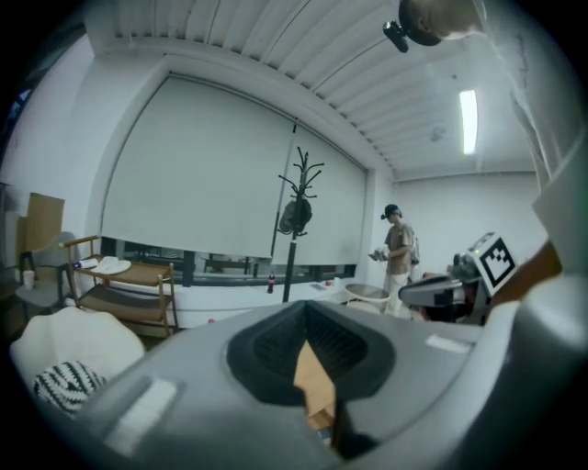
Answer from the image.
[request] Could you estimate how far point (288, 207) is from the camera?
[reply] 42.9 in.
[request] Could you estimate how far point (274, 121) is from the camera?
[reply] 53.6 in.
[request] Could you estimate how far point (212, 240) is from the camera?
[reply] 44.4 in.
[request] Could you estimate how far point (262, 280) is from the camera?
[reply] 61.6 in.
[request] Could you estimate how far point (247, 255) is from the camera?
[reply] 52.1 in.
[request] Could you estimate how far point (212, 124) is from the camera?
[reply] 39.4 in.
